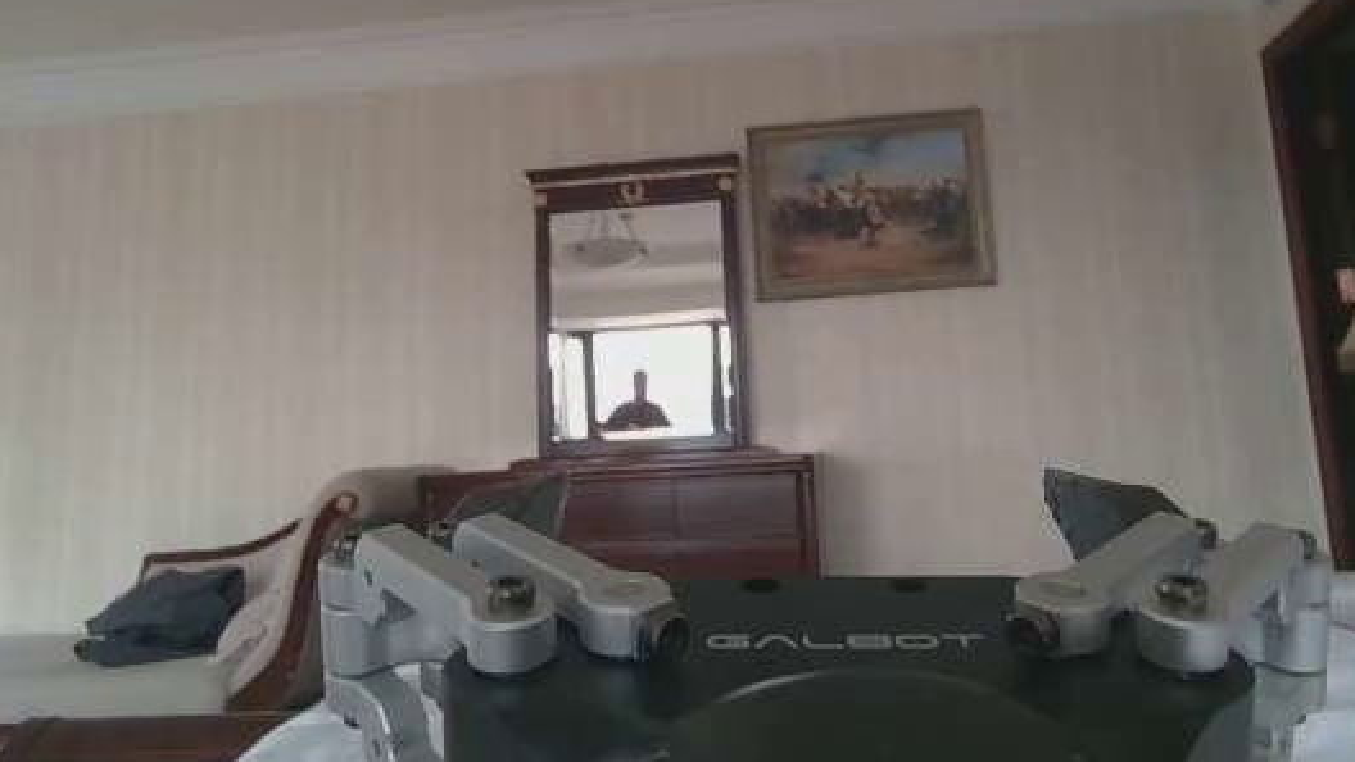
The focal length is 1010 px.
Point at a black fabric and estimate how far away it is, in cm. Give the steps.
Pixel: (175, 611)
Edges: (87, 626), (242, 604)
Apparent size = √((242 − 87)² + (626 − 604)²) = 157 px
Physical size ≈ 43.0 cm
Depth = focal length × physical size ÷ apparent size = 1010 × 43.0 ÷ 157 = 276.6 cm
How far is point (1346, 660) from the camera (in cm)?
94.0
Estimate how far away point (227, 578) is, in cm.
298.7
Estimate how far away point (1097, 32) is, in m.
3.455
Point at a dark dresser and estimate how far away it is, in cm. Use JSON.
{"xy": [673, 514], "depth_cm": 285.4}
